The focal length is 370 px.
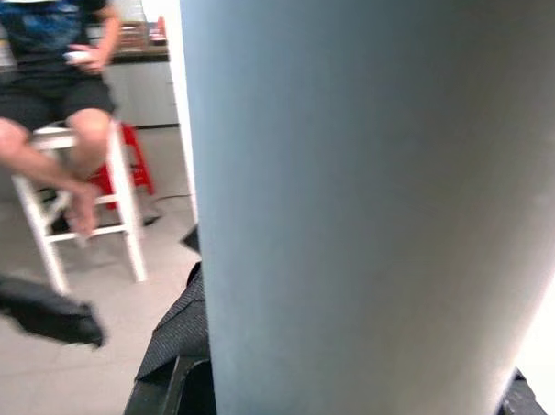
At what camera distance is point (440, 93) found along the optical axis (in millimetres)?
39

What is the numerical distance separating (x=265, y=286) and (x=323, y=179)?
0.68 inches

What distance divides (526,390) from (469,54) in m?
0.060

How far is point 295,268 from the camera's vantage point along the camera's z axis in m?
0.048

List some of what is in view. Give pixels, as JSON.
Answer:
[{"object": "white stool", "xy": [64, 197]}]

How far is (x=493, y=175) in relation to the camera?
0.042 m

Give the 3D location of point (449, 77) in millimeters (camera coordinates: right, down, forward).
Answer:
(18, -13, 38)

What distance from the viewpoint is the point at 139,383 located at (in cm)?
6.1

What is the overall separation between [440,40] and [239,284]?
3.9cm

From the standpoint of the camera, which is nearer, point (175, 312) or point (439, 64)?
point (439, 64)

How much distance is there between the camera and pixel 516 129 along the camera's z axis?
4.1cm

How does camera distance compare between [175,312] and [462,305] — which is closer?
[462,305]

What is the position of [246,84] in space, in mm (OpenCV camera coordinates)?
(-4, -14, 43)

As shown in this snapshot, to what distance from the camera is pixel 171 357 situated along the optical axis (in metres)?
0.063

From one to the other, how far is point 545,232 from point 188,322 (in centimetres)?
5.8

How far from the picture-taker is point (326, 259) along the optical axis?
4.6 cm

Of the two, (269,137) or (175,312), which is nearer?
(269,137)

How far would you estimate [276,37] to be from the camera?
40 millimetres
